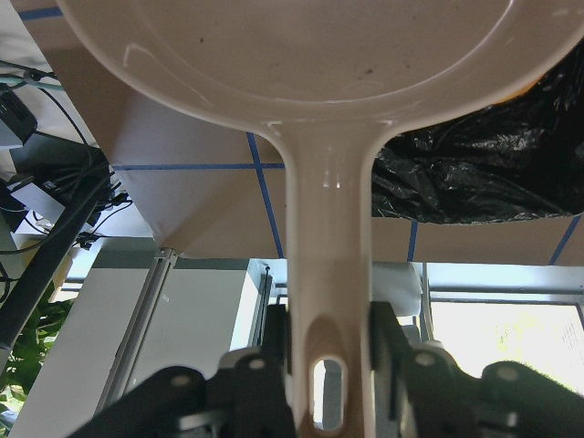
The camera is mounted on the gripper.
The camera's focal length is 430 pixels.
The z-distance from the camera to the black-bag-lined pink bin at <474, 173> is 52.1 centimeters.
The nearer to the camera, of the point at <48, 72> and the point at <35, 277>, is the point at <48, 72>.
Comparing the point at <309, 401> with the point at <269, 85>, the nearer to the camera is the point at <309, 401>.
Of the point at <152, 26> and the point at <554, 153>, the one nearer the lens is the point at <152, 26>.
